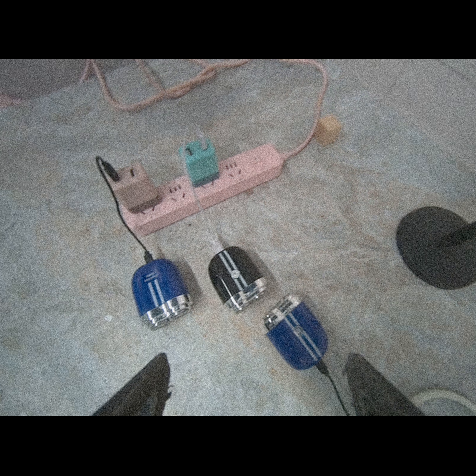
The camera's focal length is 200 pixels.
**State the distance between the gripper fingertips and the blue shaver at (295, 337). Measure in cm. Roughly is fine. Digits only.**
13

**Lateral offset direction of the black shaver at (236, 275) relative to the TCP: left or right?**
left

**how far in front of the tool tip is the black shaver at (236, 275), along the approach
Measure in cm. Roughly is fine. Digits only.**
13

